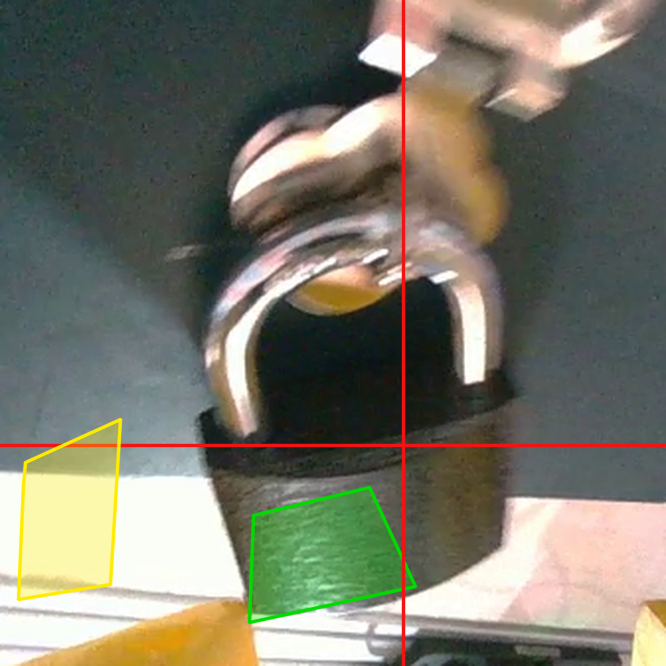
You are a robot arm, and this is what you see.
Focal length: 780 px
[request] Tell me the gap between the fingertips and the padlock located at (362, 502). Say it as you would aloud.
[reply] Three centimetres
